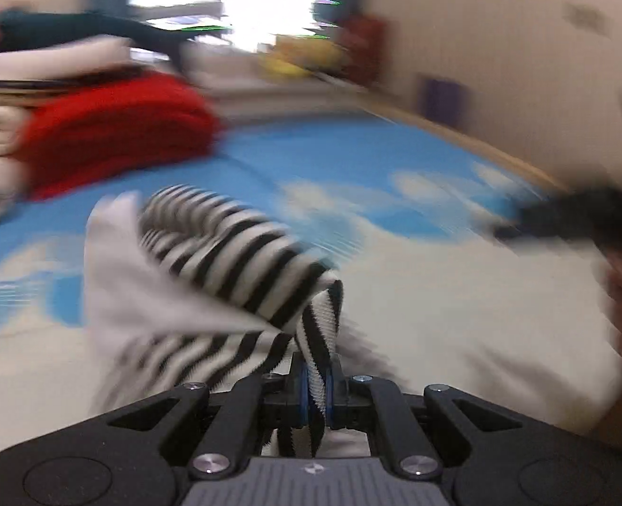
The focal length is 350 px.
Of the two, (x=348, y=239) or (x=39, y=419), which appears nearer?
(x=39, y=419)

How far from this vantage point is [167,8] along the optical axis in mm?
1650

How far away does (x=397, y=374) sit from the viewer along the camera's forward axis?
34.0 cm

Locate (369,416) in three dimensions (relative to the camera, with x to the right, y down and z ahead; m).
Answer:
(0.016, 0.045, 0.090)

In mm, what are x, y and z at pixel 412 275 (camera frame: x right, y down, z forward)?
(144, 30, 488)

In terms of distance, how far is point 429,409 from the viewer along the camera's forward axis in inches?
3.35

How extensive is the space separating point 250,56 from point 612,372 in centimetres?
227.1

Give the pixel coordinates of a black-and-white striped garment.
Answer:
(232,262)

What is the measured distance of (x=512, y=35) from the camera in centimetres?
111.6

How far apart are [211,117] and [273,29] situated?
159.9 cm

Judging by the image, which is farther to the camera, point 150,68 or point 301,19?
point 301,19

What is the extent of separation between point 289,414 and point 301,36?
1.752m

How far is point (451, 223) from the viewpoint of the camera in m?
0.629

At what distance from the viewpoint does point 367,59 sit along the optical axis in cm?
149.3

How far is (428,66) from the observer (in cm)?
148.7

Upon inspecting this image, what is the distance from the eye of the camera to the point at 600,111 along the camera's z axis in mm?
902

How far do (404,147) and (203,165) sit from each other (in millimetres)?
601

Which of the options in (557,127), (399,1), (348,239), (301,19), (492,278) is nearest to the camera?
(492,278)
